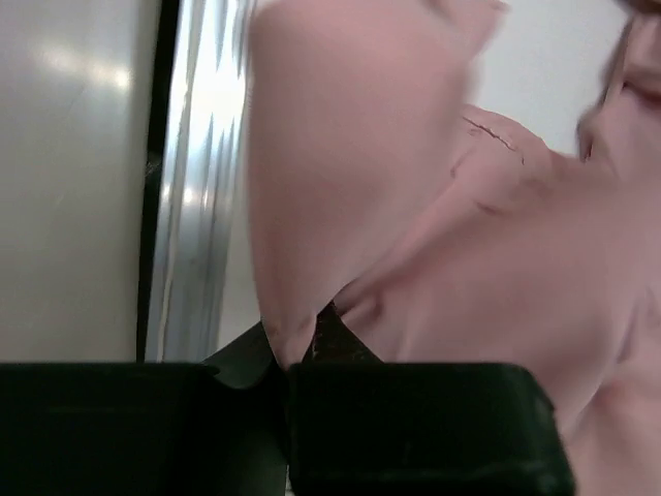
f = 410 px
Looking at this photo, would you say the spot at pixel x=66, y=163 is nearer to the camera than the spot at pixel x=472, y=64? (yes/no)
yes
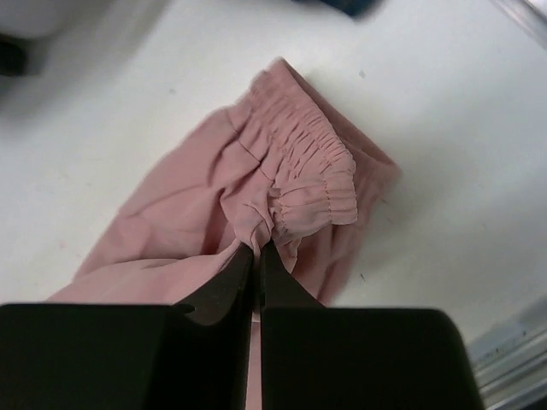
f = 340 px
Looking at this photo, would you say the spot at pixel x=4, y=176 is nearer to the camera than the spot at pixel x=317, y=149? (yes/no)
no
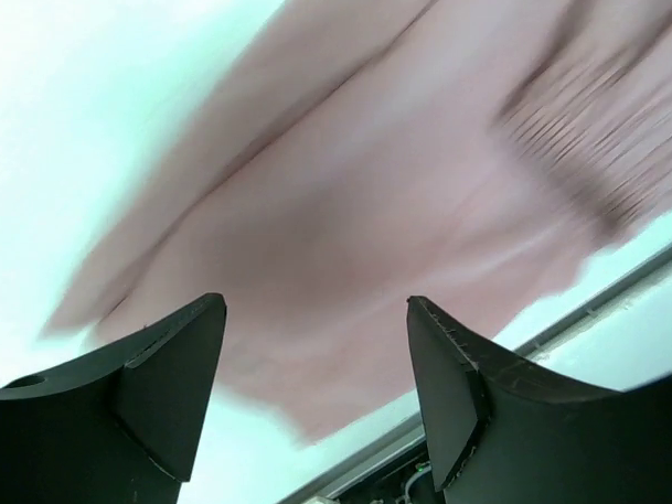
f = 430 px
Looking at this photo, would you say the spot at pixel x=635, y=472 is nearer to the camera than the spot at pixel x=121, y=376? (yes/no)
yes
